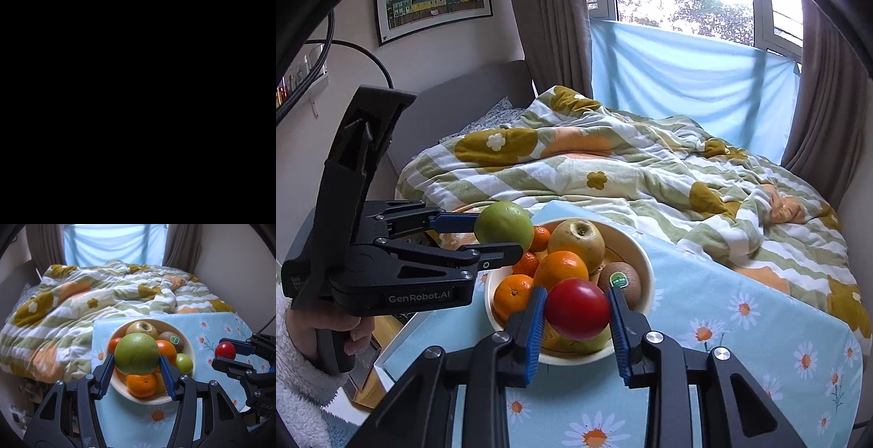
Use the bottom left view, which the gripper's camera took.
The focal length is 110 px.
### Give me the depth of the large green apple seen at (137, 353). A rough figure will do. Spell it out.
Ten centimetres

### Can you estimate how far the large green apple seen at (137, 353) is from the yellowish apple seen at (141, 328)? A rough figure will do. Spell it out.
Eleven centimetres

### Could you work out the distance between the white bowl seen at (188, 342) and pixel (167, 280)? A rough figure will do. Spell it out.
Sixty-seven centimetres

